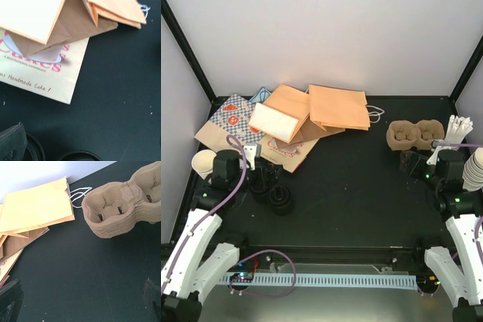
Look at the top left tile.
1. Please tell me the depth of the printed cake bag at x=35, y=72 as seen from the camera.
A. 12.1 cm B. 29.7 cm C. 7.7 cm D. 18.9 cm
B.
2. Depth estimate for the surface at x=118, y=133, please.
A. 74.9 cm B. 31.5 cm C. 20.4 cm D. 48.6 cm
B.
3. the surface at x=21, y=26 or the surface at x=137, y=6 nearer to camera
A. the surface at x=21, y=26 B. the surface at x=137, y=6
A.
